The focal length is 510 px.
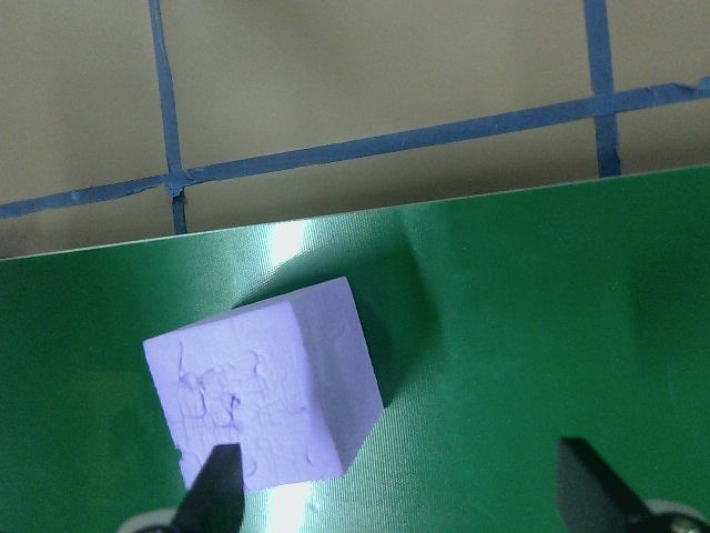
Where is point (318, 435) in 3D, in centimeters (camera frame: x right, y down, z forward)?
(-1.3, 5.6, 16.9)

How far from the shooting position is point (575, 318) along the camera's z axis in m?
0.198

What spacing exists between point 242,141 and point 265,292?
0.115m

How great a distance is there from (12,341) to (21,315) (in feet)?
0.051

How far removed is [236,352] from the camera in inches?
6.82

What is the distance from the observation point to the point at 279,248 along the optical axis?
0.748ft

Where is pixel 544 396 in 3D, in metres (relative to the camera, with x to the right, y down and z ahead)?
(0.073, 0.052, 0.203)

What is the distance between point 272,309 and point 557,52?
19.4cm

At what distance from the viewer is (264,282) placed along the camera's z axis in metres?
0.231

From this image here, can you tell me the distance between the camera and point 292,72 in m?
0.292

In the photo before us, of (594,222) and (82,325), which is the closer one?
(594,222)

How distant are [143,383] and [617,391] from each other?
0.212 m

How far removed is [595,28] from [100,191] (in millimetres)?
303

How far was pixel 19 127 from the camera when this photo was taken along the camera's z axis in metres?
0.349

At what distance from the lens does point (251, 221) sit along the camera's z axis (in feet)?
1.004

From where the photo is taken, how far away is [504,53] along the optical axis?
0.855 ft

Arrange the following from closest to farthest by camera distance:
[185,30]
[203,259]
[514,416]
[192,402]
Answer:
[192,402] → [514,416] → [203,259] → [185,30]

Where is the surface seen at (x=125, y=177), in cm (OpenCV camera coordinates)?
(-14.9, -5.7, 32.8)

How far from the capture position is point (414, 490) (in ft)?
0.716

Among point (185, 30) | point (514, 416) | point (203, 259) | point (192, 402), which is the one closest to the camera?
point (192, 402)

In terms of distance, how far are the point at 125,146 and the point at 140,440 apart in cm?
18.2

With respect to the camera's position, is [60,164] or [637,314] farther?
[60,164]

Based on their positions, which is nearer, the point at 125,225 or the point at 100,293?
the point at 100,293
